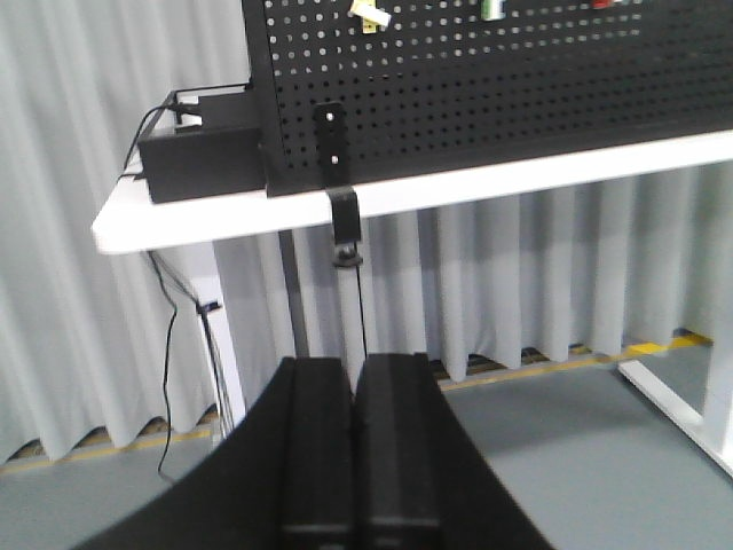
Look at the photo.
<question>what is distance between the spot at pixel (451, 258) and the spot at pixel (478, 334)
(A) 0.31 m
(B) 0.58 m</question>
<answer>A</answer>
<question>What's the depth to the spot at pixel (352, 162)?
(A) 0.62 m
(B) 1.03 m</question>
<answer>A</answer>
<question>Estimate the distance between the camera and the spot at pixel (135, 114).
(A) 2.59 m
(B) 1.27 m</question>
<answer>B</answer>
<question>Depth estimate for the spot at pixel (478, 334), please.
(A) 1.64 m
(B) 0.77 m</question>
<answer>A</answer>
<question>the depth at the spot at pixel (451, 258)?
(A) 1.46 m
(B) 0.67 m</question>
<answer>A</answer>
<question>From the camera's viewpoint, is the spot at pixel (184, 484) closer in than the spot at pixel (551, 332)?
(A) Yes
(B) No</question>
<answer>A</answer>
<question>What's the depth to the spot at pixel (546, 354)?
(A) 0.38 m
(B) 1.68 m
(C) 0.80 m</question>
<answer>B</answer>
